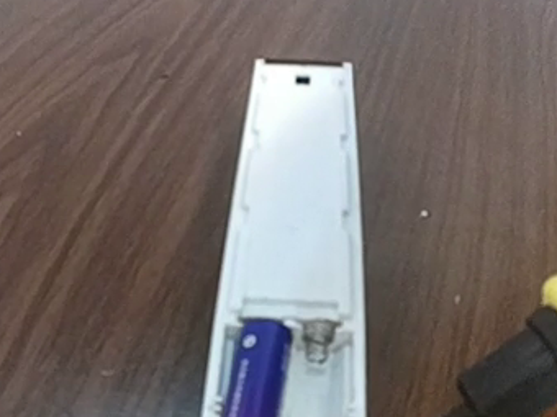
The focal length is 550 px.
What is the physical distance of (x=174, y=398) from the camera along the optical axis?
0.11 meters

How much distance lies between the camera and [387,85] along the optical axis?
204 millimetres

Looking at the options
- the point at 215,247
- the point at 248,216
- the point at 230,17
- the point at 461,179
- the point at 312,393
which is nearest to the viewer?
the point at 312,393

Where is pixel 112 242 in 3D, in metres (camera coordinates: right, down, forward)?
(-0.044, 0.008, 0.141)

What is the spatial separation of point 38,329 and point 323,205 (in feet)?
0.24

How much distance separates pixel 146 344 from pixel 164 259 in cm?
2.5

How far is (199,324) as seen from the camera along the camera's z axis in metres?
0.13

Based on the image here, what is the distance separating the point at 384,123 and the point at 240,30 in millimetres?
77

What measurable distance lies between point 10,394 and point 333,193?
0.286 feet

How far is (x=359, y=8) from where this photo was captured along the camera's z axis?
24.8 centimetres

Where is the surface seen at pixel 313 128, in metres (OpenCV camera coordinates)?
(0.009, -0.021, 0.143)

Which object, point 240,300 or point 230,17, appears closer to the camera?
point 240,300

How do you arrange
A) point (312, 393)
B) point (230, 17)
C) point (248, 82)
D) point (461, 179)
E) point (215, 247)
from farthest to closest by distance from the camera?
point (230, 17), point (248, 82), point (461, 179), point (215, 247), point (312, 393)

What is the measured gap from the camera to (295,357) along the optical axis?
0.339 ft

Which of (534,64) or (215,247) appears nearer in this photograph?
(215,247)

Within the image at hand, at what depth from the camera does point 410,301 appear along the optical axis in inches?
5.39

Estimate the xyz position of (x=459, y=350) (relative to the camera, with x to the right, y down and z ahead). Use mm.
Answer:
(45, 34, 128)

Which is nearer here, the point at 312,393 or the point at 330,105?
the point at 312,393

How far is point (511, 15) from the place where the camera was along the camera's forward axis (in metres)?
0.27

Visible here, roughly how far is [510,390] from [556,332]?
0.01 meters

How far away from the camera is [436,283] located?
0.14 metres

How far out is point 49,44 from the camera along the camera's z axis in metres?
0.21

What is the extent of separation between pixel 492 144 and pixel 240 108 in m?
0.09
